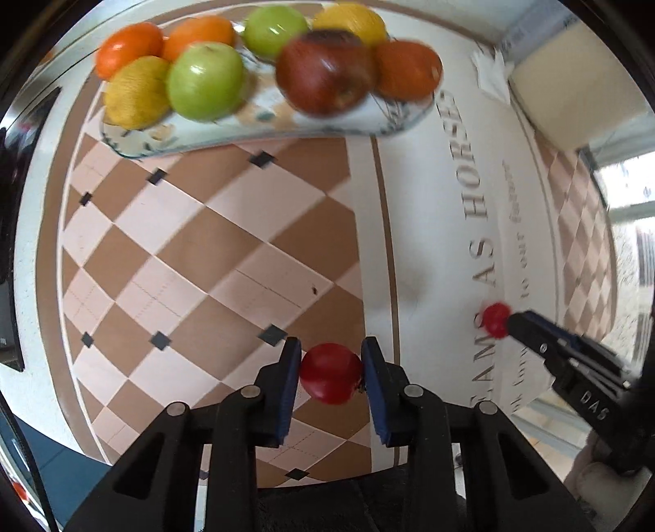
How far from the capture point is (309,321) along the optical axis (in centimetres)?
16.5

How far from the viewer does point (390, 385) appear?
79 millimetres

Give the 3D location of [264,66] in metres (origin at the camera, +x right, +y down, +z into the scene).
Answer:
(-0.056, -0.184, 0.154)

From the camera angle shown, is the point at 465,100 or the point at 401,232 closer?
the point at 401,232

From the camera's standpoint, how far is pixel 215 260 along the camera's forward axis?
6.10 inches

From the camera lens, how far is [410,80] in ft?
0.413

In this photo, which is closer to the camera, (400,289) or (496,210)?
(400,289)

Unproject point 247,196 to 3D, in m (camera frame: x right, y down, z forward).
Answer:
(-0.056, -0.056, 0.159)

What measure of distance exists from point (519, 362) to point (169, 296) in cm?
32.7

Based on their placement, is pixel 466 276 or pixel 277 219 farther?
pixel 466 276

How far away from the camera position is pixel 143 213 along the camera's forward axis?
145 millimetres

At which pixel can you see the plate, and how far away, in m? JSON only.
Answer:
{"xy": [134, 148], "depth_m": 0.122}

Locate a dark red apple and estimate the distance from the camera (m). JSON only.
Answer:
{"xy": [325, 74], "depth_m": 0.110}

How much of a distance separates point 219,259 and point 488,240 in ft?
0.724

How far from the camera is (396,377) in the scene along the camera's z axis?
0.083 meters

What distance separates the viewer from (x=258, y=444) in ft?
0.205

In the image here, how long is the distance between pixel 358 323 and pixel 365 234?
62 millimetres

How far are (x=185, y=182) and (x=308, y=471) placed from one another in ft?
0.800

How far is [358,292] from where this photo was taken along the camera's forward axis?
171mm
